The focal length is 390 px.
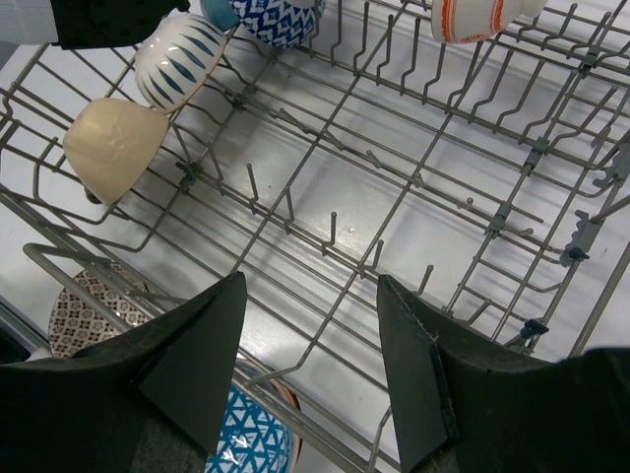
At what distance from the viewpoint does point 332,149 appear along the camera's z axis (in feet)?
1.37

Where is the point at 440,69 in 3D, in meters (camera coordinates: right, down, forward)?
(0.124, -0.174, 0.404)

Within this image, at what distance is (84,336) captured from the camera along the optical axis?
408 mm

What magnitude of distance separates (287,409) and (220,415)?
145 mm

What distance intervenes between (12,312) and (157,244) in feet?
0.70

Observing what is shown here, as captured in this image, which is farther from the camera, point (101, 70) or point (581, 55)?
point (101, 70)

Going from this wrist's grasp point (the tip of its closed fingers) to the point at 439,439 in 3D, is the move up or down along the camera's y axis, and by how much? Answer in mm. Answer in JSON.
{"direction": "down", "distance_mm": 17}

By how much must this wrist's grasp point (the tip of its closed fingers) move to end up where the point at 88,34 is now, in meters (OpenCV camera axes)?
(-0.144, -0.146, 0.095)

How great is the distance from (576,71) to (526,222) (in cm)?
16.0

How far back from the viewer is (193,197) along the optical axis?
1.405ft

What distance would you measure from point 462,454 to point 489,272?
1.051 ft

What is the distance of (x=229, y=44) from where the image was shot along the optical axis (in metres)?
0.46

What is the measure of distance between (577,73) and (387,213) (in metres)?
0.23

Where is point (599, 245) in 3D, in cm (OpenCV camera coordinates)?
(26.3, 1.1, 36.2)

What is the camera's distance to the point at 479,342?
82mm

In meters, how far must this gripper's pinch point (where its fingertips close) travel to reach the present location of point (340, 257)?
0.24

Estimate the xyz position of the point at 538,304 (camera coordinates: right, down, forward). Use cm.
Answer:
(19.3, 6.2, 34.1)

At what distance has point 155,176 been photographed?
1.451ft

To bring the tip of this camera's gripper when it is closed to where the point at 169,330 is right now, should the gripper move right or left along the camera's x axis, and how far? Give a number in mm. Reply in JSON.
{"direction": "left", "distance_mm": 30}

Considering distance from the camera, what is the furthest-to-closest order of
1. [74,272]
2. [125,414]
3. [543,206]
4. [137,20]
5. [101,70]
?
1. [101,70]
2. [74,272]
3. [543,206]
4. [137,20]
5. [125,414]

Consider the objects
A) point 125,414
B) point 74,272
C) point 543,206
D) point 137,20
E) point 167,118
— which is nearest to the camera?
point 125,414

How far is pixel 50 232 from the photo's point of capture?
308mm

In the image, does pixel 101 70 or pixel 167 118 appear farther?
pixel 101 70

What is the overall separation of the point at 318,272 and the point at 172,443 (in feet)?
1.02

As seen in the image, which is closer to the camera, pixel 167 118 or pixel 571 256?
pixel 571 256

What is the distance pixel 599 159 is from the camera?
35.8cm

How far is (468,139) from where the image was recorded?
388mm
